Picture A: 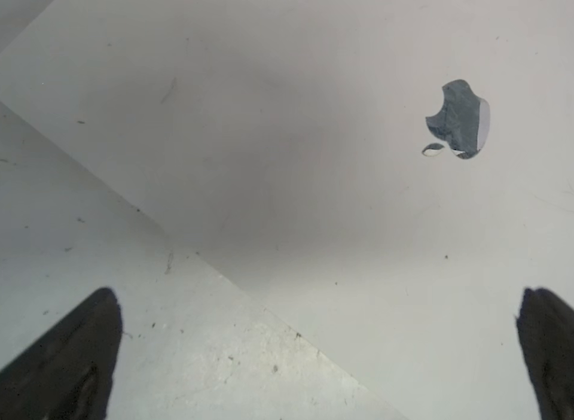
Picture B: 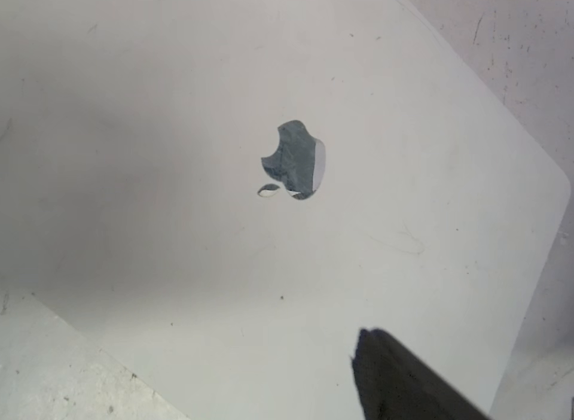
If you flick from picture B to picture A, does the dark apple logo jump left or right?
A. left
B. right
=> B
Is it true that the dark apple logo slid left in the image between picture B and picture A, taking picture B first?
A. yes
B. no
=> B
